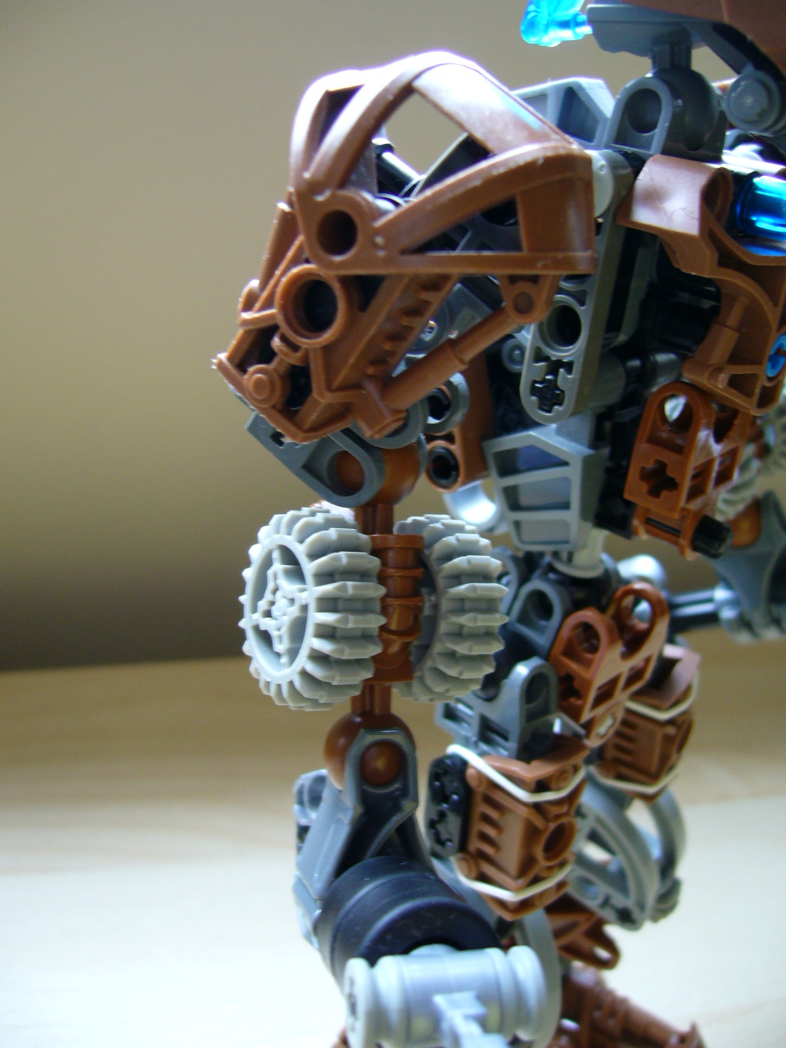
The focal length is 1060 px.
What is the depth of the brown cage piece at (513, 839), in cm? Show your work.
Endpoints: (513, 758), (513, 920)
True span ~ 2.4 cm
Span in pixels = 920 - 758 = 162 px
Distance = focal length * true span / span in pixels = 1060 * 2.4 / 162 = 15.7 cm
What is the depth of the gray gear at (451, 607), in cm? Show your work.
Endpoints: (443, 514), (448, 700)
True span ~ 2.2 cm
Span in pixels = sqrt((448 - 443)**2 + (700 - 514)**2) = 186 px
Distance = focal length * true span / span in pixels = 1060 * 2.2 / 186 = 12.5 cm
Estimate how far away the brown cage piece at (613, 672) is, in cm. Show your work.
Endpoints: (651, 585), (565, 713)
True span ~ 2.2 cm
Span in pixels = sqrt((651 - 565)**2 + (713 - 585)**2) = 154 px
Distance = focal length * true span / span in pixels = 1060 * 2.2 / 154 = 15.1 cm
